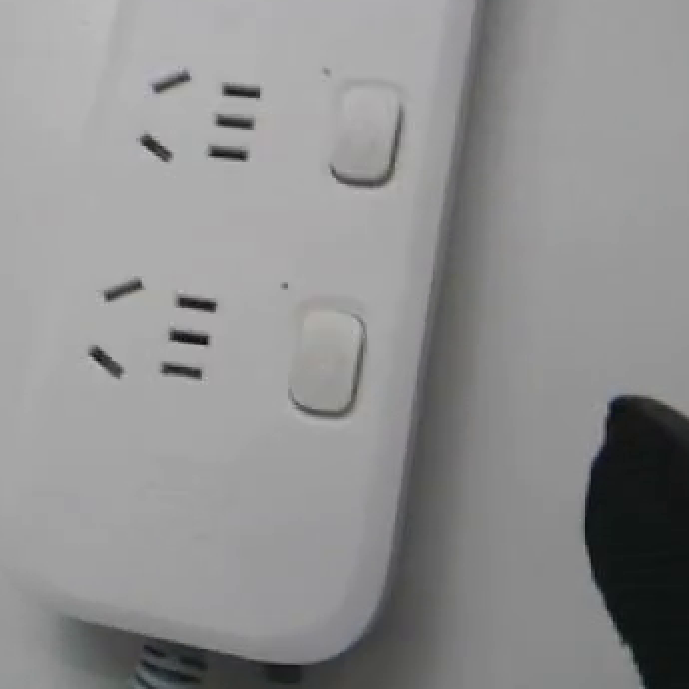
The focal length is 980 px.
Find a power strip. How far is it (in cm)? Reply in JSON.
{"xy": [208, 478], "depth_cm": 16.5}
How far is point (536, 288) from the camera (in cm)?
19.3
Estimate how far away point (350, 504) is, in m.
0.160
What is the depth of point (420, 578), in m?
0.183
